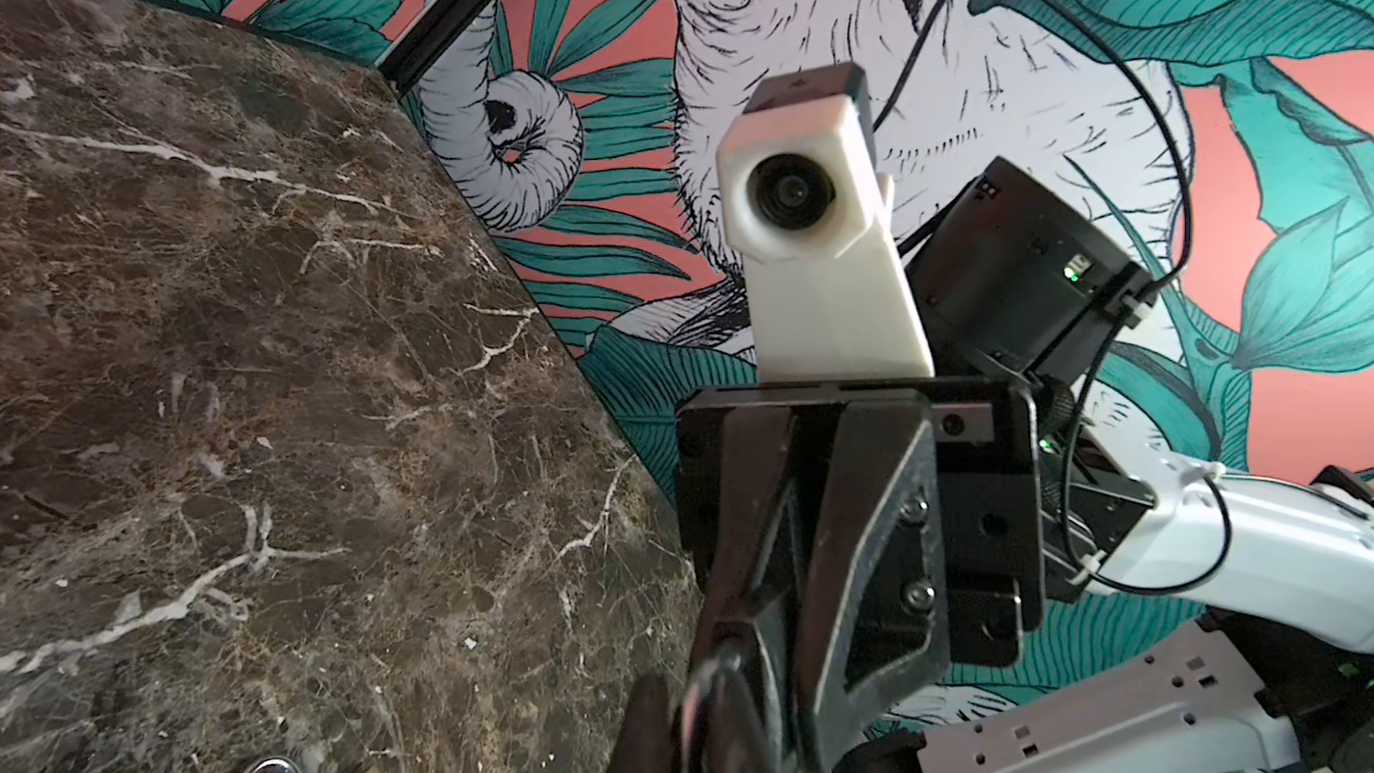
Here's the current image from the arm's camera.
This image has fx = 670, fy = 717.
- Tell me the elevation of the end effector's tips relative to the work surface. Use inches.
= 10.1
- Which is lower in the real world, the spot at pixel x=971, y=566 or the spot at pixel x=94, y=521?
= spot at pixel x=94, y=521
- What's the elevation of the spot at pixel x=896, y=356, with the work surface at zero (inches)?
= 11.8
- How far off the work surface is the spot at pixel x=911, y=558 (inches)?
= 10.9
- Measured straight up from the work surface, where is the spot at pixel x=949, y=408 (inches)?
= 11.9
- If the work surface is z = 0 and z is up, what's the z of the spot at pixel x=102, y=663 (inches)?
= 0.0
